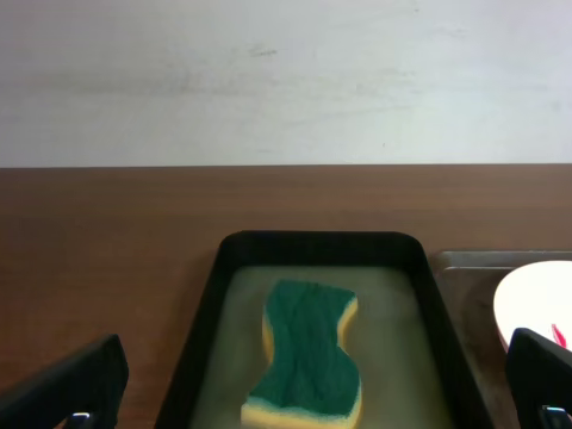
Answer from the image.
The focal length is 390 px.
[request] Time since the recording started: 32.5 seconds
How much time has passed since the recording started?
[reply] 32.5 seconds
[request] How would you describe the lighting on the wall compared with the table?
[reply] The wall is bright, the table dim
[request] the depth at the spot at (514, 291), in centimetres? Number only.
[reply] 32.3
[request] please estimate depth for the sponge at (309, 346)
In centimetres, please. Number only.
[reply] 26.5
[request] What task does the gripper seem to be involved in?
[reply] Possibly picking up a sponge
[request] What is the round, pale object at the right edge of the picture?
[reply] It is a white plate or shallow dish with a pinkish-red mark on it.
